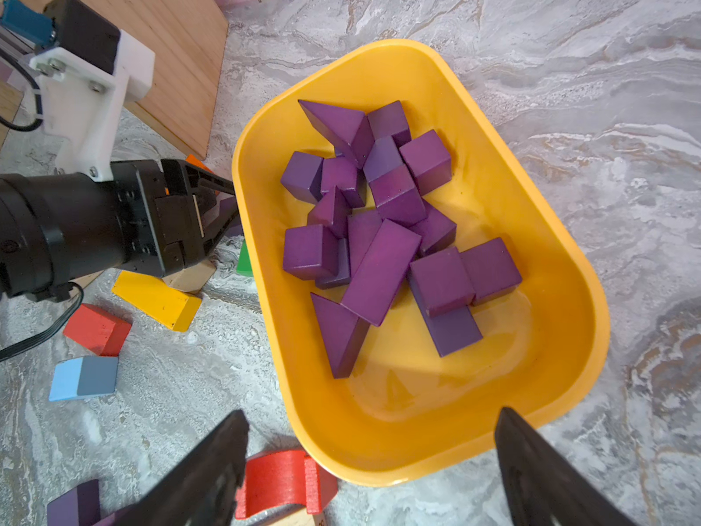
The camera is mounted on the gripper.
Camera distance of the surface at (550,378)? 5.6 inches
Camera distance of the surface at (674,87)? 7.9 inches
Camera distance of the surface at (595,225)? 7.6 inches
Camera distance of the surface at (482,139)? 6.7 inches
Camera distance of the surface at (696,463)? 5.8 inches
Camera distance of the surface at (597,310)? 4.9 inches
